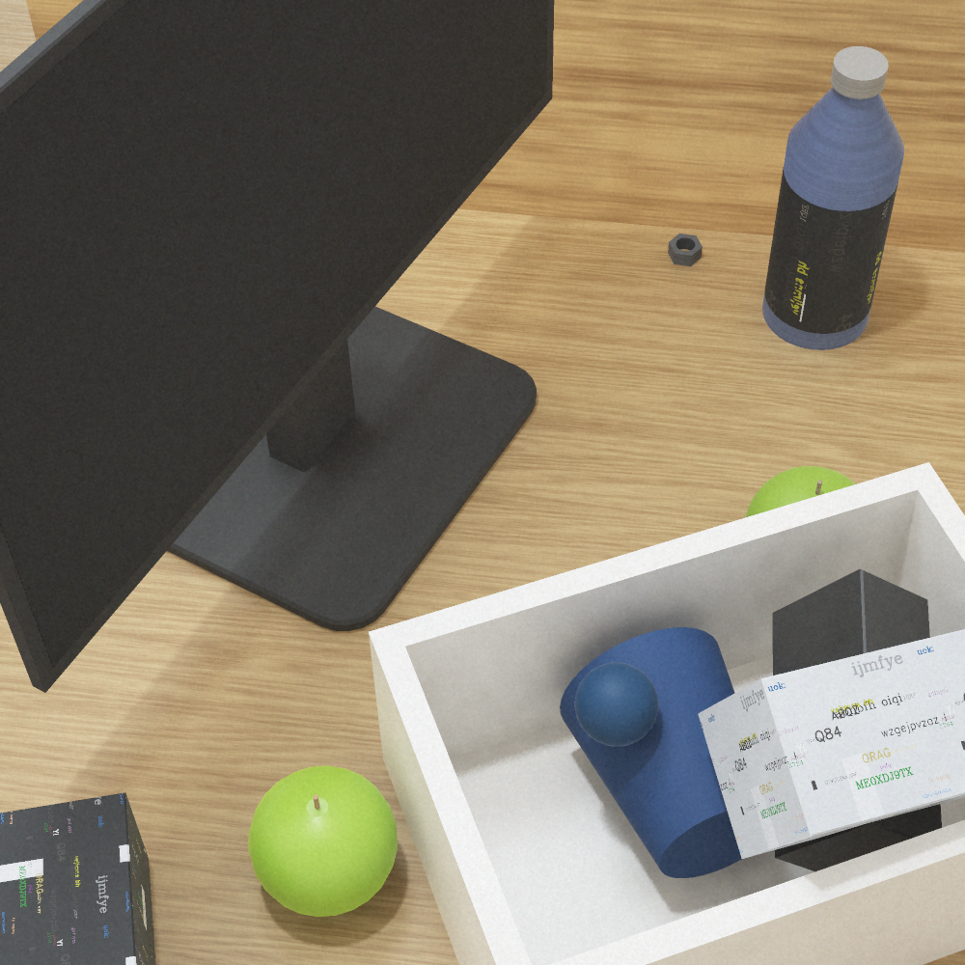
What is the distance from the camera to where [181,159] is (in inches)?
31.44

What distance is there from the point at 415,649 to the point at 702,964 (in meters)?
0.20

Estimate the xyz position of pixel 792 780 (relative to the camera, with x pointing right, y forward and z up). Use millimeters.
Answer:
(130, 755, -124)

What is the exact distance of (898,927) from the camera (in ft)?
2.72

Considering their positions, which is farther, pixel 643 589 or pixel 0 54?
pixel 0 54

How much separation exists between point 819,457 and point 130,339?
44.8cm

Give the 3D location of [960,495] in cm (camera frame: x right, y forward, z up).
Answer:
(28.1, 106.1, -0.8)

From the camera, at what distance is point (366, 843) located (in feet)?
2.83

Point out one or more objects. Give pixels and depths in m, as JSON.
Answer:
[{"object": "nut", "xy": [687, 244], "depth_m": 1.190}, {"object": "bottle", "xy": [834, 208], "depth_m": 1.043}]

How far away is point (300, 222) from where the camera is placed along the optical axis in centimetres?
91.9

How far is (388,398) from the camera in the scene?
1.10 m

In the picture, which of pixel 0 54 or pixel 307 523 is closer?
pixel 307 523

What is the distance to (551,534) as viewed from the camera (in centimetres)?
104.8

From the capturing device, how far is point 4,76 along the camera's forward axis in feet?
2.22

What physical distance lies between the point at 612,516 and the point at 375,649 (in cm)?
24.3

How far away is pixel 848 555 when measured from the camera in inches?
36.90

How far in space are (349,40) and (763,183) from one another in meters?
0.49

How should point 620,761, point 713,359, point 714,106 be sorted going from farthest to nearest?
point 714,106
point 713,359
point 620,761
